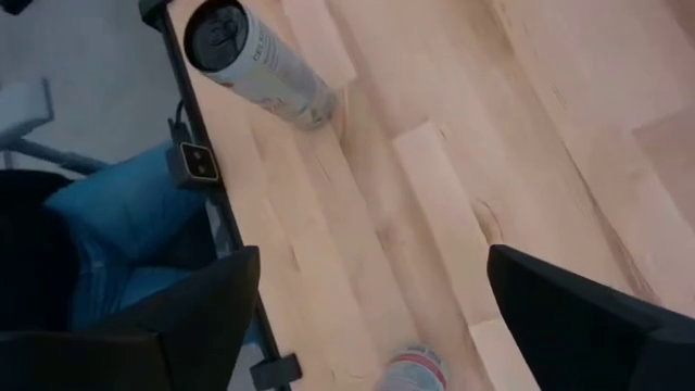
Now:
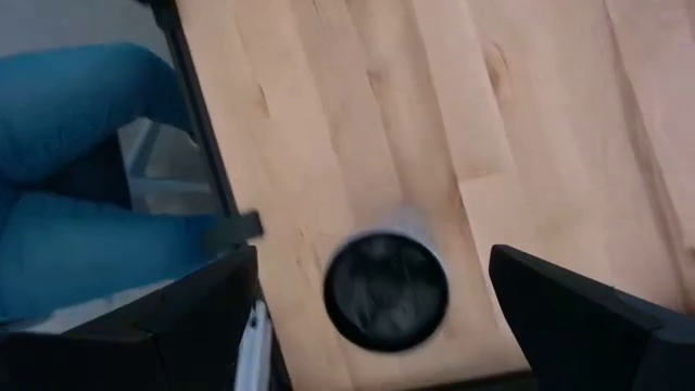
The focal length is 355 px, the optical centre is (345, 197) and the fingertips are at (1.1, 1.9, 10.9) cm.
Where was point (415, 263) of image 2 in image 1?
out of view
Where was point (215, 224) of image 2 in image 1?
[262, 367]
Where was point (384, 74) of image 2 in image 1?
[391, 231]
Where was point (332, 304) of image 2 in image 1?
out of view
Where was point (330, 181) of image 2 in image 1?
[355, 327]
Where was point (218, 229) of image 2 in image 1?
[265, 371]
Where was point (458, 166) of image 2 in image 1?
[466, 311]
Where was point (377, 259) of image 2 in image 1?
out of view
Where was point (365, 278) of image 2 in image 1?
out of view
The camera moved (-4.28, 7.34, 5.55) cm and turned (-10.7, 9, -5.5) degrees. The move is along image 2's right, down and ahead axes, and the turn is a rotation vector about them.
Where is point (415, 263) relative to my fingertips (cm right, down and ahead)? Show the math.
In image 1: out of view, so can't triangulate
Depth ≈ 15.1 cm
Right of the camera = (x - centre x) * depth / focal length = (415 - 345) * 15.1 / 355 = 3.0 cm
Down from the camera = (y - centre y) * depth / focal length = (263 - 197) * 15.1 / 355 = 2.8 cm
Offset = (right, down, depth) - fingertips = (3.0, 2.8, 15.1) - (1.1, 1.9, 10.9) = (1.9, 0.9, 4.2) cm
Between the fingers? no
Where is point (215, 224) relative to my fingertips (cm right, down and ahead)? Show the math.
In image 1: (262, 367)
Lens distortion: small
Corrected for the turn = (262, 367) rotated by (10.7, -9, 5.5) degrees = (195, 287)
Parallax in y = 287 - 224 = 63 px
Pixels from centre = 287 - 197 = 90 px
Depth = (focal length * move down - pixels from centre * move ahead) / parallax = (355 * 7.34 - 90 * 5.55) / 63 = (2605.7 - 499.5) / 63 = 2106.2 / 63 = 33.4 cm
Right of the camera = (x - centre x) * depth / focal length = (215 - 345) * 33.4 / 355 = -12.2 cm
Down from the camera = (y - centre y) * depth / focal length = (224 - 197) * 33.4 / 355 = 2.5 cm
Offset = (right, down, depth) - fingertips = (-12.2, 2.5, 33.4) - (1.1, 1.9, 10.9) = (-13.3, 0.6, 22.5) cm
Between the fingers? no
